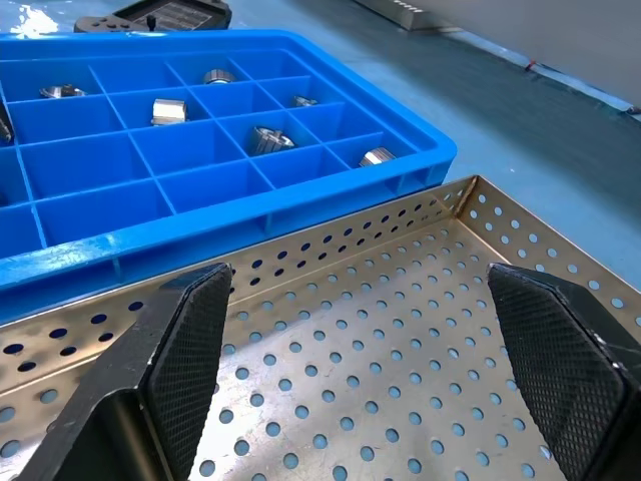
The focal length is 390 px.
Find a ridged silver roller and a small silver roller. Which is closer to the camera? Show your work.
Ridged silver roller: at (267, 140), depth ~ 27.1 cm
Small silver roller: at (216, 75), depth ~ 31.9 cm
Compare the depths: 27.1 < 31.9
Closer: ridged silver roller
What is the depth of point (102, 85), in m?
0.299
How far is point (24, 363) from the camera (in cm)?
15.4
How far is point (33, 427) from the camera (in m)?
0.151
